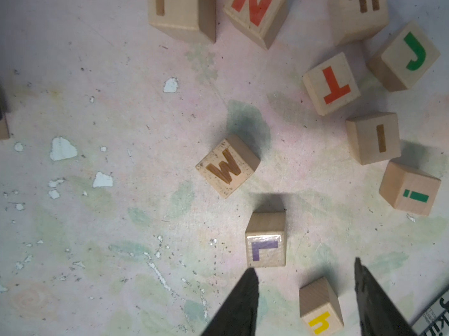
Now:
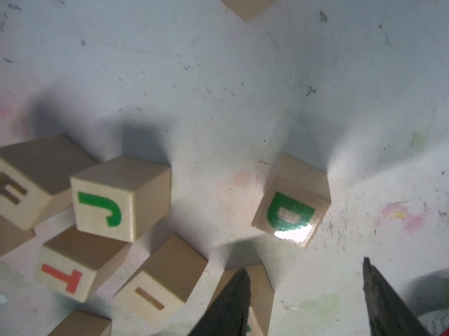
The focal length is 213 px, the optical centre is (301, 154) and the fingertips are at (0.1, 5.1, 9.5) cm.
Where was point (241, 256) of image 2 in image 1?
[408, 156]
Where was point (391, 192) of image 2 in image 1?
out of view
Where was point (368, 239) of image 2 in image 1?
out of view
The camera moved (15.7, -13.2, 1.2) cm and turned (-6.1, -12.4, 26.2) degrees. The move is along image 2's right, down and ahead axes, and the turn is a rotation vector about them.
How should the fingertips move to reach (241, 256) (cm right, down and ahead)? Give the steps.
In image 1: (408, 156)
Lens distortion: small
Corrected for the turn = (408, 156) rotated by (6.1, 12.4, -26.2) degrees = (457, 65)
Disparity in x = 457 - 241 = 216 px
Pixels from centre = 457 - 301 = 156 px
Depth = (focal length * move right - pixels from centre * move ahead) / disparity = (213 * 15.7 - 156 * 1.2) / 216 = (3344.1 - 187.2) / 216 = 3156.9 / 216 = 14.6 cm
Right of the camera ≈ -4.1 cm
Down from the camera ≈ 6.6 cm
From the fingertips = (right, down, depth) - fingertips = (-4.1, 6.6, 14.6) - (0.1, 5.1, 9.5) = (-4.2, 1.5, 5.1) cm
Between the fingers? no
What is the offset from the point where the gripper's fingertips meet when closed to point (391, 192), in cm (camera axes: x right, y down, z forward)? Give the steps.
In image 1: out of view, so can't triangulate
Depth ≈ 12.8 cm
Right of the camera ≈ 5.4 cm
Down from the camera ≈ 2.1 cm
From the fingertips = (right, down, depth) - fingertips = (5.4, 2.1, 12.8) - (0.1, 5.1, 9.5) = (5.3, -3.0, 3.3) cm
Between the fingers? no
